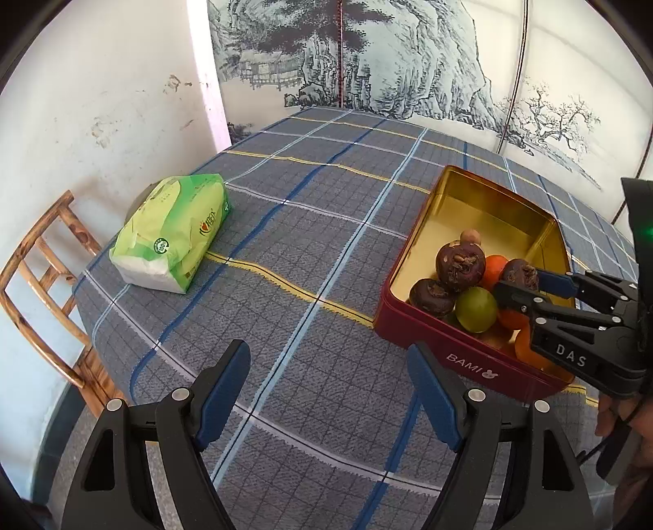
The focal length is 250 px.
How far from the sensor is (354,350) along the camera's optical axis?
18.4cm

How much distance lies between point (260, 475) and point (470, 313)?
0.194m

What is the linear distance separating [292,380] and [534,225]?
34.9 cm

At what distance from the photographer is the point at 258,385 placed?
0.167 meters

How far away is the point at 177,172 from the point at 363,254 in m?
0.924

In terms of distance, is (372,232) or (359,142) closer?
(372,232)

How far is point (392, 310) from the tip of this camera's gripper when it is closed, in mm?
52

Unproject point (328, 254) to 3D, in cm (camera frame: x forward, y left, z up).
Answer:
(24.1, -0.1, 2.1)

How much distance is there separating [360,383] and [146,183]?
0.961 metres

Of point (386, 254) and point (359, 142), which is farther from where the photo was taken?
point (359, 142)

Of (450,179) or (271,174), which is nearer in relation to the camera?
(450,179)

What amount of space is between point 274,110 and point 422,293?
0.840m

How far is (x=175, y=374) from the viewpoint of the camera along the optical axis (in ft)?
0.526

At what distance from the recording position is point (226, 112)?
0.781 m

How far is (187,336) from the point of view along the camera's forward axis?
0.184 metres

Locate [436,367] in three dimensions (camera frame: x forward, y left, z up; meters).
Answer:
(0.086, -0.042, -0.036)

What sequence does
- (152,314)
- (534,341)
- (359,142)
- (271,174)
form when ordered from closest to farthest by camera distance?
1. (534,341)
2. (152,314)
3. (271,174)
4. (359,142)

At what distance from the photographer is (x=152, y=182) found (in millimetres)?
719

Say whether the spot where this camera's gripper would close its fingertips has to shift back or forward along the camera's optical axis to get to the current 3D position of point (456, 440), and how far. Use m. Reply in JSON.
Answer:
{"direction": "back", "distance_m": 0.075}

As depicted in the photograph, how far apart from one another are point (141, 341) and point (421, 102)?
78.8 cm

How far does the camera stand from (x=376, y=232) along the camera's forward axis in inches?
10.35

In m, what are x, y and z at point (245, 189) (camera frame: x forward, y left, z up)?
(0.320, 0.114, 0.120)

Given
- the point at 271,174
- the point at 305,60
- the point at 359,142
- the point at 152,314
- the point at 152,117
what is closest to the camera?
the point at 152,314

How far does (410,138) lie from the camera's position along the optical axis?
0.450m

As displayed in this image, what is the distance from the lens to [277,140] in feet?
1.418

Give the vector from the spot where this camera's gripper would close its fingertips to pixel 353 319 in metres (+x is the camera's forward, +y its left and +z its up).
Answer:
(0.069, -0.021, -0.001)

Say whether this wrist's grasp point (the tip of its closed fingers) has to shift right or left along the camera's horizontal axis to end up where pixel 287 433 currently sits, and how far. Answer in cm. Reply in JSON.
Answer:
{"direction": "left", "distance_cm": 2.7}
